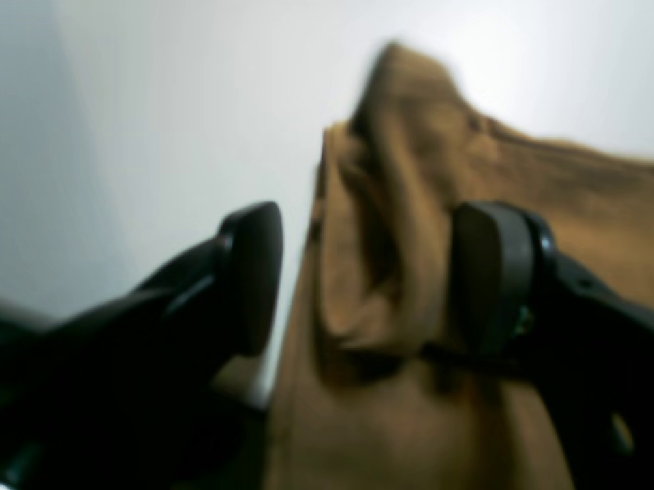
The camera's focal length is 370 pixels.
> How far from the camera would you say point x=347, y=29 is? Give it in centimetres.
14.6 centimetres
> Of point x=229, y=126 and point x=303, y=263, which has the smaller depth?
point x=303, y=263
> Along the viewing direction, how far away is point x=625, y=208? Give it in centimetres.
12.5 centimetres
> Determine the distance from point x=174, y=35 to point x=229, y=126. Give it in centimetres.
4.4 centimetres
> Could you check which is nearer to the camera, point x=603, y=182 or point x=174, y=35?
point x=603, y=182
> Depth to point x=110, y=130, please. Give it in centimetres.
15.2 centimetres
